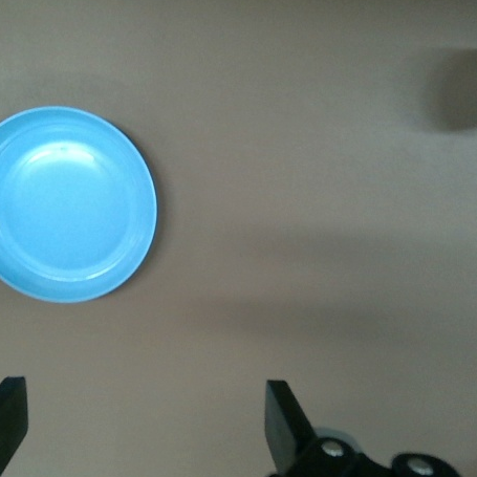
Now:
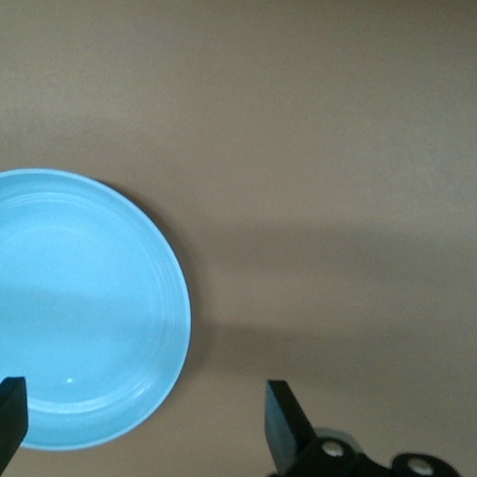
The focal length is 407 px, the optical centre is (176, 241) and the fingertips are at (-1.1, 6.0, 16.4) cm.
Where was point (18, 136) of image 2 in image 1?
[36, 88]
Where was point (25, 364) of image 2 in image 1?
[46, 248]
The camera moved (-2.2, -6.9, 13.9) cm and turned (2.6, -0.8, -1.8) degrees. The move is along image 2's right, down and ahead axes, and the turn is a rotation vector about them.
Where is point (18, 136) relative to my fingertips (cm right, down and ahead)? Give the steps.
In image 1: (36, 88)
Lens distortion: small
With the camera's turn undone = (36, 88) rotated by (-2.6, 0.8, 1.8) degrees = (49, 105)
Shift in x = 49 - 18 = 31 px
Pixels from centre = 49 - 176 = -127 px
Depth = (focal length * move right - pixels from centre * move ahead) / shift = (407 * (-2.2) - (-127) * 13.9) / 31 = (-895.4 - (-1765.3)) / 31 = 869.9 / 31 = 28.1 cm
Right of the camera: about -11.1 cm
Down from the camera: about -7.3 cm
From the fingertips = (right, down, depth) - fingertips = (-11.1, -7.3, 28.1) - (-1.1, 6.0, 16.4) = (-10.0, -13.3, 11.7) cm
Between the fingers? no
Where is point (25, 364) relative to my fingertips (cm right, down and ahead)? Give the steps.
In image 1: (46, 248)
Lens distortion: small
With the camera's turn undone = (46, 248) rotated by (-2.6, 0.8, 1.8) degrees = (52, 262)
Shift in y = 262 - 364 = -102 px
Pixels from centre = 262 - 241 = 21 px
Depth = (focal length * move down - pixels from centre * move ahead) / shift = (407 * (-6.9) - 21 * 13.9) / (-102) = (-2808.3 - 291.9) / (-102) = -3100.2 / (-102) = 30.4 cm
Right of the camera = (x - centre x) * depth / focal length = (25 - 176) * 30.4 / 407 = -11.3 cm
Down from the camera = (y - centre y) * depth / focal length = (364 - 241) * 30.4 / 407 = 9.2 cm
From the fingertips = (right, down, depth) - fingertips = (-11.3, 9.2, 30.4) - (-1.1, 6.0, 16.4) = (-10.2, 3.2, 14.0) cm
Between the fingers? no
